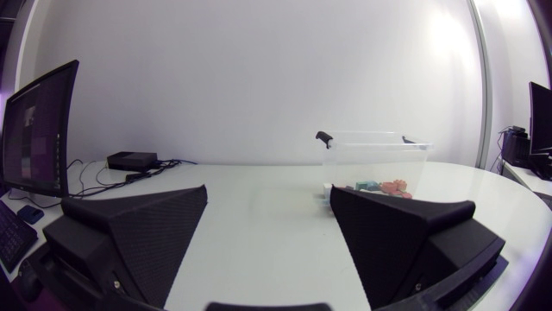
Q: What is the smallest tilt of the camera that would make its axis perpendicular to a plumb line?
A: 15°.
